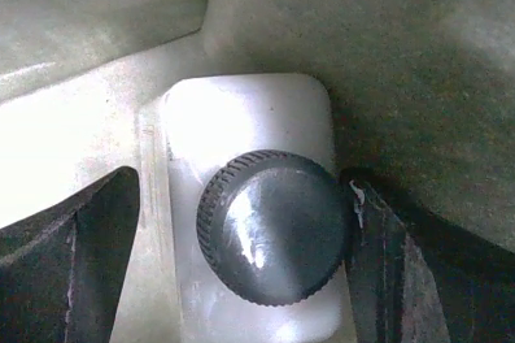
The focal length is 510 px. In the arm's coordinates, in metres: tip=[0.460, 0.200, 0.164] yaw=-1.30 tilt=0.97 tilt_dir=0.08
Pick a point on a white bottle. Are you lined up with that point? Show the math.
White bottle: pixel (221, 117)
Spot straight below the gripper: (239, 172)
Offset right in the picture ≈ -0.008 m
Offset up in the picture ≈ 0.015 m
Picture right, in the arm's axes = (cos(yaw), sin(yaw)) = (cos(-1.30), sin(-1.30)) = (0.267, -0.964)
Picture up, in the arm's axes = (-sin(yaw), cos(yaw)) = (0.964, 0.267)
Move = offset right · picture right + offset up · picture up = -0.008 · (0.267, -0.964) + 0.015 · (0.964, 0.267) = (0.012, 0.012) m
New position = tip + move = (0.460, 0.200) + (0.012, 0.012) = (0.472, 0.212) m
Length of the move = √(0.012² + 0.012²) = 0.017 m
Lined up (within 0.02 m)? 0.017 < 0.02, so yes
